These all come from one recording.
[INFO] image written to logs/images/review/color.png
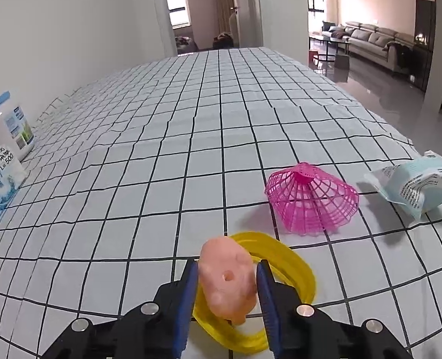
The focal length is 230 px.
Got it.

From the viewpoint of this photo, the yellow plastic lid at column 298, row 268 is 0.132 meters away.
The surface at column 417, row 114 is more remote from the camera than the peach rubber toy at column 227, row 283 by 1.834 meters.
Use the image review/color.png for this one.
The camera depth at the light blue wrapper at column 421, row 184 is 0.141 meters.
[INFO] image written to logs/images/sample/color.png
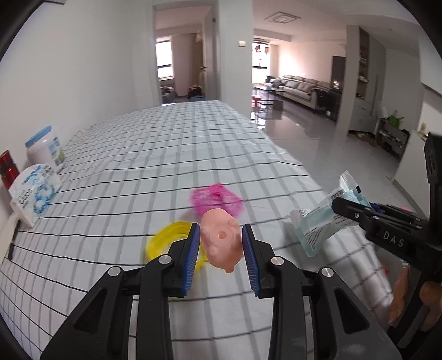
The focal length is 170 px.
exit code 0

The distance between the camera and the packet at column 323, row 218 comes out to 0.167 meters.
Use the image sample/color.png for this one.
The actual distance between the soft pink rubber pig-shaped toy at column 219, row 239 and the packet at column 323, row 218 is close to 0.127 meters.
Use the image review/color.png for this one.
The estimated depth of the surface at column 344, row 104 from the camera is 0.337 meters.
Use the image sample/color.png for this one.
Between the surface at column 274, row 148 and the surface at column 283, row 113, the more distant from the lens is the surface at column 283, row 113.
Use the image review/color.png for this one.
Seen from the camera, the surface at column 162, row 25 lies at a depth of 1.647 meters.
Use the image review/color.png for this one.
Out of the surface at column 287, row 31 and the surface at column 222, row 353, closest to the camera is the surface at column 222, row 353.
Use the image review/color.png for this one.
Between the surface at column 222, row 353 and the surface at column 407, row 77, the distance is 4.800 meters.
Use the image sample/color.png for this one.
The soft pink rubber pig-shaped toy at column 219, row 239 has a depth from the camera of 0.120 meters.
